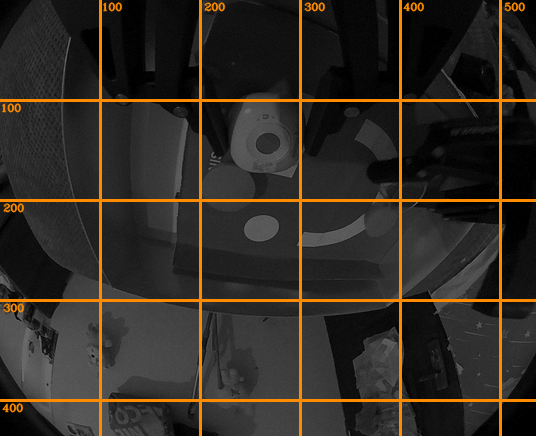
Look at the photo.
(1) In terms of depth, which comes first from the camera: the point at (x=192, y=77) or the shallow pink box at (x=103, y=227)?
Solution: Looks like the point at (x=192, y=77).
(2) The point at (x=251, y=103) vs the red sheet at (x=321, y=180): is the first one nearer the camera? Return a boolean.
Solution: true
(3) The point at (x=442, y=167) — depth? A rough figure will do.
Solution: Roughly 9cm.
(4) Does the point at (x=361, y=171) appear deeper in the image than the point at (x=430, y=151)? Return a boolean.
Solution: true
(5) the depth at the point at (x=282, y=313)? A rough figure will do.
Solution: Estimated at 17cm.
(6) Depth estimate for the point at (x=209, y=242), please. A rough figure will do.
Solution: I'd estimate 19cm.
